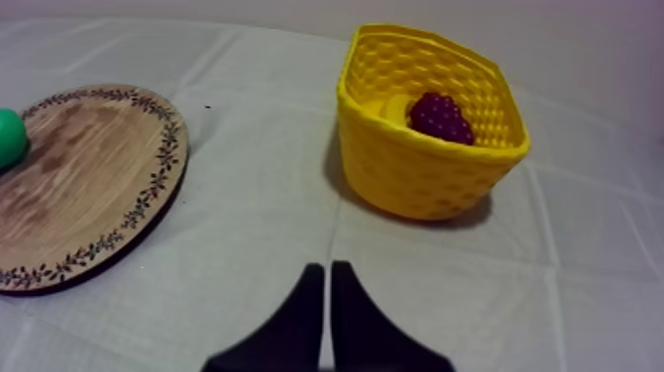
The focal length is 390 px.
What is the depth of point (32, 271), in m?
0.242
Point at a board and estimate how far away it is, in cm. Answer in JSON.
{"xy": [88, 178], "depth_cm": 32.9}
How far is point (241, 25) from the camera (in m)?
0.612
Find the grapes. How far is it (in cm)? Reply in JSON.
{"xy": [441, 117], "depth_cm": 41.2}
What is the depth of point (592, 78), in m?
0.595
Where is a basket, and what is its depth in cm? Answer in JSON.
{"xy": [425, 173], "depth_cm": 30.5}
